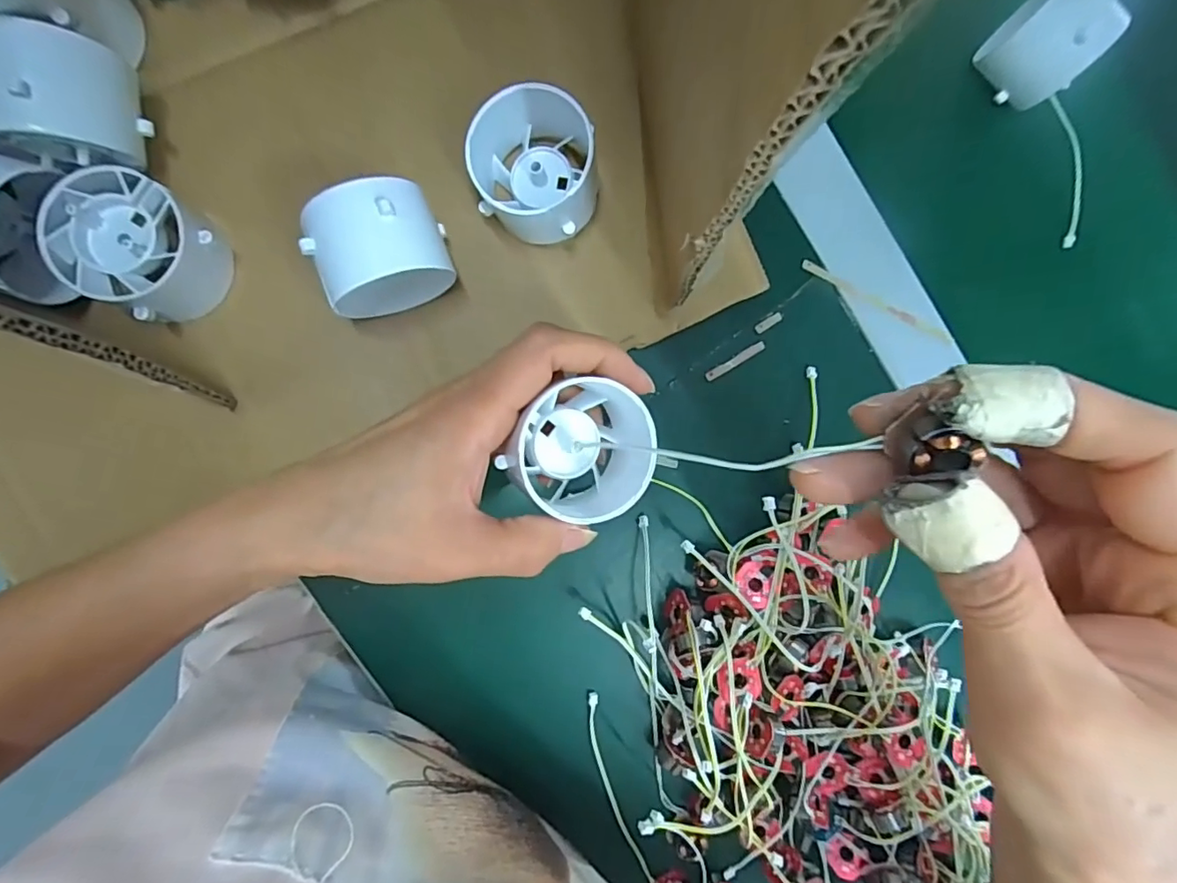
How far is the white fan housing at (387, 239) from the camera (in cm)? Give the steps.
Opposite edges: (315, 267), (442, 225)
True size ≈ 5.3 cm
Size in the image = sqrt((442 - 315)^2 + (267 - 225)^2) = 134 px
Focal length ≈ 560 px
Distance from the camera = focal length * true size / size in the image = 560 * 5.3 / 134 = 22.1 cm
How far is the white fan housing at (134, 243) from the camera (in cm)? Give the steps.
Opposite edges: (42, 199), (227, 293)
True size ≈ 8.1 cm
Size in the image = sqrt((227 - 42)^2 + (293 - 199)^2) = 208 px
Distance from the camera = focal length * true size / size in the image = 560 * 8.1 / 208 = 21.8 cm
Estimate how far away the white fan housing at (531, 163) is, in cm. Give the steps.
Opposite edges: (534, 81), (534, 245)
True size ≈ 6.8 cm
Size in the image = 245 - 81 = 164 px
Distance from the camera = focal length * true size / size in the image = 560 * 6.8 / 164 = 23.2 cm
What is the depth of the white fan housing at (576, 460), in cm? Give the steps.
Opposite edges: (639, 396), (533, 504)
True size ≈ 5.6 cm
Size in the image = sqrt((639 - 533)^2 + (504 - 396)^2) = 151 px
Distance from the camera = focal length * true size / size in the image = 560 * 5.6 / 151 = 20.8 cm
